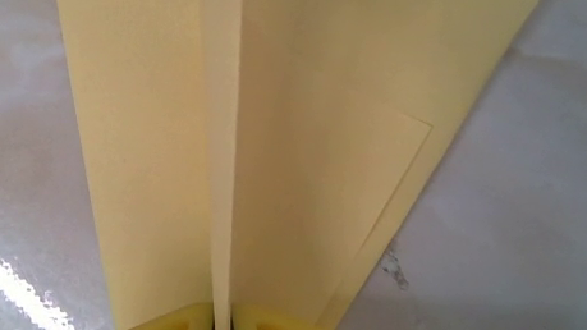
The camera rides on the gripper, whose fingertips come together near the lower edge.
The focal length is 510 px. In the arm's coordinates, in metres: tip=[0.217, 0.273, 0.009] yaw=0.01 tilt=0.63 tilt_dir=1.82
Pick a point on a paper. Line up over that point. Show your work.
Paper: at (294, 5)
Where the gripper would land: (227, 327)
Offset right in the picture ≈ 0.014 m
Offset up in the picture ≈ 0.062 m
Picture right, in the arm's axes = (cos(yaw), sin(yaw)) = (cos(0.01), sin(0.01)) = (1.000, 0.010)
Picture up, in the arm's axes = (-sin(yaw), cos(yaw)) = (-0.010, 1.000)
Move = offset right * picture right + offset up * picture up = 0.014 * (1.000, 0.010) + 0.062 * (-0.010, 1.000) = (0.013, 0.062) m
Goal = tip + move = (0.217, 0.273) + (0.013, 0.062) = (0.230, 0.335) m
Length of the move = sqrt(0.013^2 + 0.062^2) = 0.063 m
Lined up already (within 0.02 m)? 0.063 >= 0.02, so no
